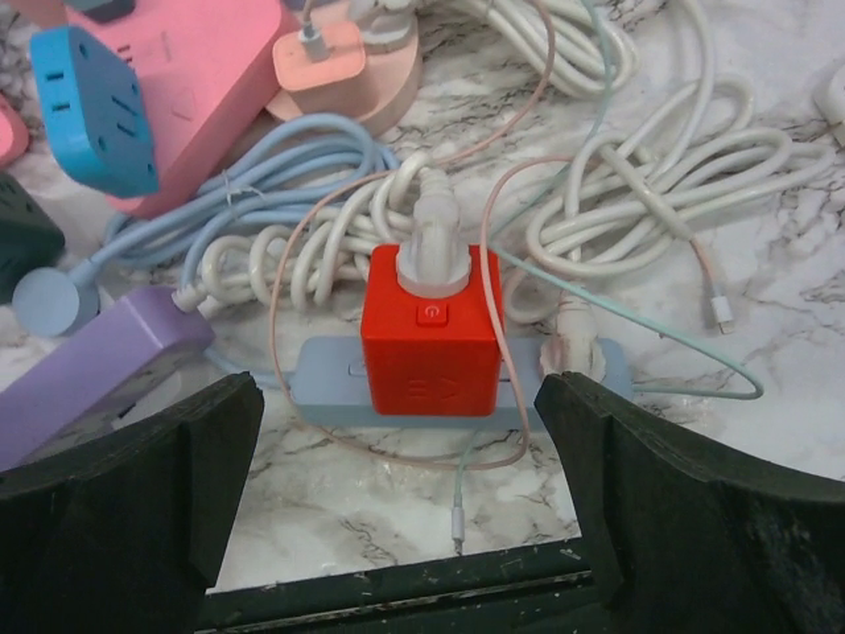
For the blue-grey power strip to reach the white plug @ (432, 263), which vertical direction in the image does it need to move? Up
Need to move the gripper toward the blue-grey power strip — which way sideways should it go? Left
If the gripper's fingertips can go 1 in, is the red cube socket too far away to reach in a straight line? Yep
